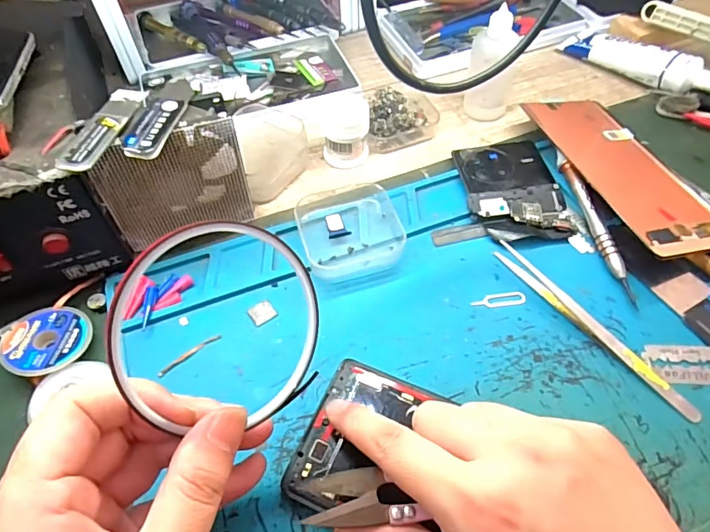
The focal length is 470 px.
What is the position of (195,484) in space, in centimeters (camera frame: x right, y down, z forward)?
(-5.5, 7.5, 16.0)

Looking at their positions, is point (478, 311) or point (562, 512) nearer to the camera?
point (562, 512)

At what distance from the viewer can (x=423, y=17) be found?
465 mm

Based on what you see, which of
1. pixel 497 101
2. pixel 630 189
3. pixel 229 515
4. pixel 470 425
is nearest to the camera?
pixel 470 425

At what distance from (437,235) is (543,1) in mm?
324

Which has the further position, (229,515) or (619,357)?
(619,357)

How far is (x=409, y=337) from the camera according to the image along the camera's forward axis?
27.2 centimetres

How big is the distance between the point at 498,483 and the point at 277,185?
0.817 feet

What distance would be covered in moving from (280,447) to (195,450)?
3.07 inches

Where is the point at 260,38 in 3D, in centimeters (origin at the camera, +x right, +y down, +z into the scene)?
(-8.5, -20.6, 42.7)

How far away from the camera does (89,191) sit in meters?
0.249

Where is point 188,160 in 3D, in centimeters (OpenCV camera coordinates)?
(-10.0, -6.3, 28.3)

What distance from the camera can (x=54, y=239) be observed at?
9.91 inches

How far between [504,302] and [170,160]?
21.5 centimetres

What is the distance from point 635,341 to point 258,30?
0.396 metres

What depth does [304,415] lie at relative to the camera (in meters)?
0.246

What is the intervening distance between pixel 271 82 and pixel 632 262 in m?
0.310

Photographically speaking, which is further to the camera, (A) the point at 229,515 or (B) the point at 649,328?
(B) the point at 649,328

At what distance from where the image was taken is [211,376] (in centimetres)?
25.9

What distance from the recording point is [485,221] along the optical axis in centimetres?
31.4

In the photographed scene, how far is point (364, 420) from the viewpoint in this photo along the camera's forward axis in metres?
0.208

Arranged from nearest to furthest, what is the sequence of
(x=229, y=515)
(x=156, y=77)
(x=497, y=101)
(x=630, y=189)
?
1. (x=229, y=515)
2. (x=630, y=189)
3. (x=497, y=101)
4. (x=156, y=77)

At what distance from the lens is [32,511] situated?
0.138 m
